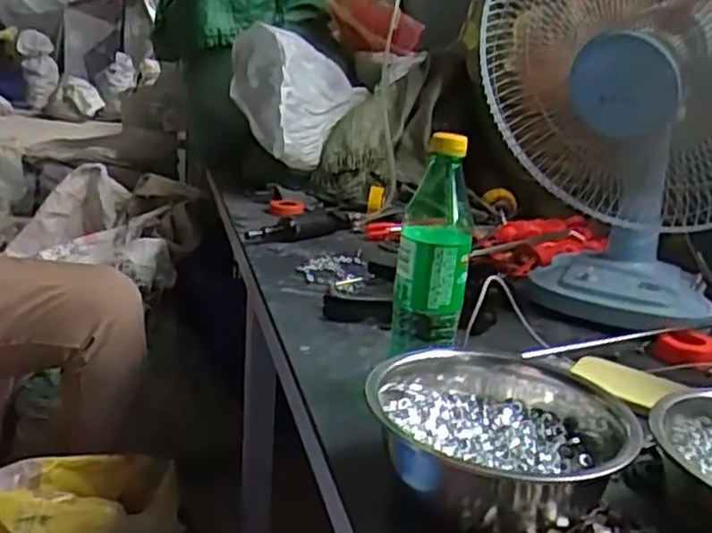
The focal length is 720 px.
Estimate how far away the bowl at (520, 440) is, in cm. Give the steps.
Edge pixels: (365, 399), (643, 430)
Physical size ≈ 20.1 cm
Size in pixels = sqrt((643 - 365)^2 + (430 - 399)^2) = 280 px
Distance = focal length * physical size / size in pixels = 720 * 20.1 / 280 = 51.7 cm
